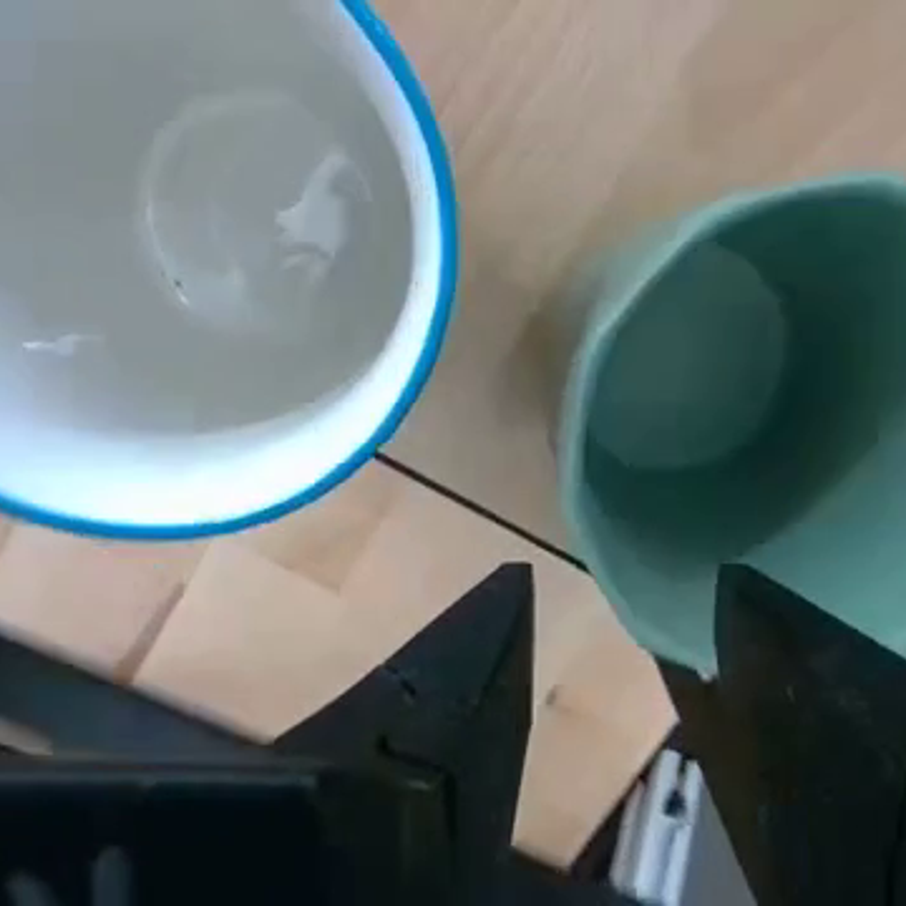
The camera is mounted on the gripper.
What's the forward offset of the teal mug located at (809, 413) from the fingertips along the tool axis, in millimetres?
about 110 mm
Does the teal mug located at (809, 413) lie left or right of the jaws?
right
